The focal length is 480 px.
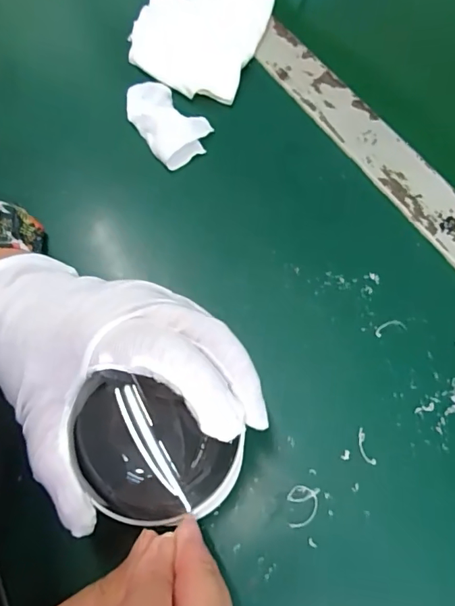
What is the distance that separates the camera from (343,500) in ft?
0.790

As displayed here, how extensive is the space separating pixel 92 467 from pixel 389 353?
0.171 m

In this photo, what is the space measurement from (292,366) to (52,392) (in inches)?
5.18

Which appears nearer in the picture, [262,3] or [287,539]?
[287,539]

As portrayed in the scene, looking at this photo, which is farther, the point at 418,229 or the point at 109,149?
the point at 109,149

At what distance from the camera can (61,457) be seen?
8.00 inches

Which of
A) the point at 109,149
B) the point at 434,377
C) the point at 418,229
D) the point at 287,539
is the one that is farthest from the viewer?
the point at 109,149

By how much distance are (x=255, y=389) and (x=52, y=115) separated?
1.780 ft

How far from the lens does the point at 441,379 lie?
0.872 feet

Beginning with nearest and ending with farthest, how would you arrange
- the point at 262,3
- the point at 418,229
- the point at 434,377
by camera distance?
the point at 434,377 → the point at 418,229 → the point at 262,3

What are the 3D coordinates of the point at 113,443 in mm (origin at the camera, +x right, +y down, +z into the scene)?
(-48, 59, 203)

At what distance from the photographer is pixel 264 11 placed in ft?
1.356

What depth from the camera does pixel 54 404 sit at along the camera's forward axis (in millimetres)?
208

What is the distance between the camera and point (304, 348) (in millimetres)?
280

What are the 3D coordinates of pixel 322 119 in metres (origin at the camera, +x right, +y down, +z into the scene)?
(0.073, -0.141, 0.369)

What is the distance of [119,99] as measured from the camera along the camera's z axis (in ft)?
1.993

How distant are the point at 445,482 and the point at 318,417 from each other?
0.227 ft

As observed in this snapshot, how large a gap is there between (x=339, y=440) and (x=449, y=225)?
16.1cm

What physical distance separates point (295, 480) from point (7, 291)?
170mm

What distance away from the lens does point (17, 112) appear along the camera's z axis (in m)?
0.595

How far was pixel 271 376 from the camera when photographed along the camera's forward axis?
0.894 feet

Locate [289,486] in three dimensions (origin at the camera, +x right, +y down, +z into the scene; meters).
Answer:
(0.032, 0.093, 0.244)
